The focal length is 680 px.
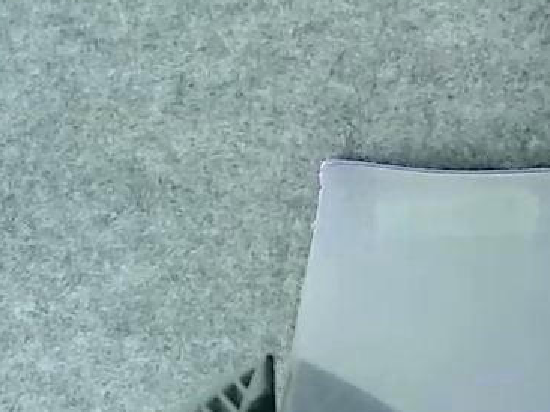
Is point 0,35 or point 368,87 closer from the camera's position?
point 368,87

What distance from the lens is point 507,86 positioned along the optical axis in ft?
0.889

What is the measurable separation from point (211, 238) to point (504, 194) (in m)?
0.118

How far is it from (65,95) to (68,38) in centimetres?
2.5

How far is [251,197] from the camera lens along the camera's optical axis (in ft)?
0.922

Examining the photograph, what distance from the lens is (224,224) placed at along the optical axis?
0.922 feet

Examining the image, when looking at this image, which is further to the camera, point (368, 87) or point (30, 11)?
point (30, 11)

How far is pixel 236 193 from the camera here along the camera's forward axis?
11.12 inches

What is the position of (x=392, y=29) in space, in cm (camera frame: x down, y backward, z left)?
(-7.2, -28.4, -4.9)

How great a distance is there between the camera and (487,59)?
27.4 cm

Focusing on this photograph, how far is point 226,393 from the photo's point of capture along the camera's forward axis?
122 mm

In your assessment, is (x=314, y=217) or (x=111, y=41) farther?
(x=111, y=41)

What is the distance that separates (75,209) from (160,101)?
5.7 centimetres

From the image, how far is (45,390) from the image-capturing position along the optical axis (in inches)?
11.08

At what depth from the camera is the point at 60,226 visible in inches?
11.54

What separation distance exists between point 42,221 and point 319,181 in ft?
0.386

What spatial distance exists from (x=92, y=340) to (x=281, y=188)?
0.099 metres

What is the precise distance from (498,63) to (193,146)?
0.422 feet

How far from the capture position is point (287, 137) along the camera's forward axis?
0.928 ft

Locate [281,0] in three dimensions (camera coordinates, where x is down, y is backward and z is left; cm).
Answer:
(-8.5, -29.4, -0.3)

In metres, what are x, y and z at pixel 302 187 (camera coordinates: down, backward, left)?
(-0.008, -0.278, -0.011)
